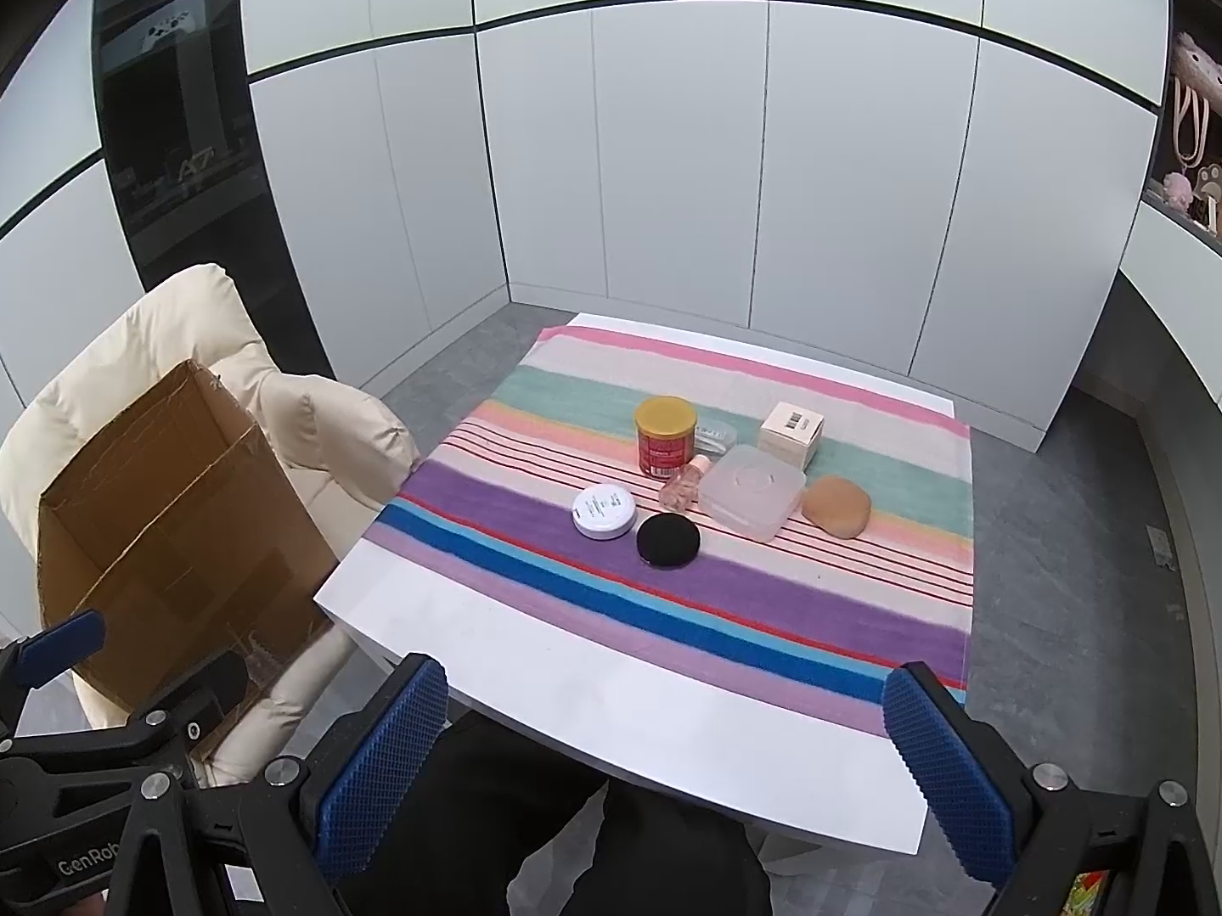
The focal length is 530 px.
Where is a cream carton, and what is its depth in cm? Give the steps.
Position in the image: (791, 435)
Endpoints: (764, 420), (816, 446)
Span in pixels = sqrt((816 - 764)^2 + (446 - 420)^2) = 58 px
Real span: about 5.5 cm
Depth = focal length * real span / span in pixels = 530 * 5.5 / 58 = 50.3 cm
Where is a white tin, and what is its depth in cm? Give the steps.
Position in the image: (603, 510)
Endpoints: (571, 511), (637, 511)
Span in pixels = 637 - 571 = 66 px
Real span: about 5.7 cm
Depth = focal length * real span / span in pixels = 530 * 5.7 / 66 = 45.8 cm
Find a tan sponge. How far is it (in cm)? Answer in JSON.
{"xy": [836, 506], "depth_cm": 45.9}
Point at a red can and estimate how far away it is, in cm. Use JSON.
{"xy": [665, 437], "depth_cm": 45.6}
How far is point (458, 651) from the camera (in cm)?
38.2
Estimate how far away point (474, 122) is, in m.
1.204
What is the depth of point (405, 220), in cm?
118.5
